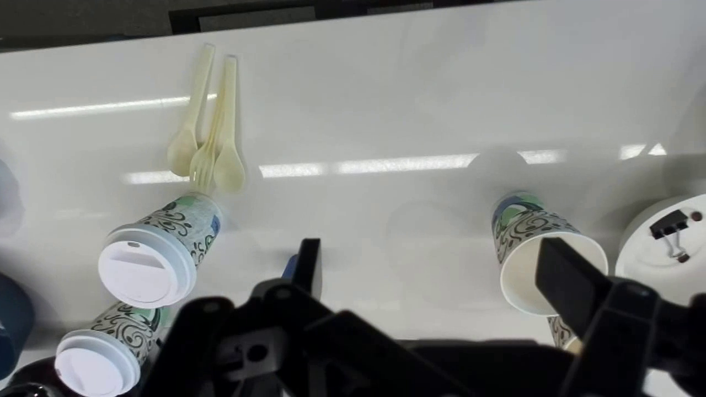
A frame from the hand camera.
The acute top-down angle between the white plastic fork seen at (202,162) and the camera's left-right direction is 74 degrees.
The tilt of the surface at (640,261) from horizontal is 5 degrees.
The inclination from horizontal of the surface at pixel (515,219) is 83 degrees.
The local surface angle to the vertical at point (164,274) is 89 degrees.
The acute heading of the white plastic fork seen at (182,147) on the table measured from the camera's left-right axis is 63 degrees.
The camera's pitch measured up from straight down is 24 degrees.
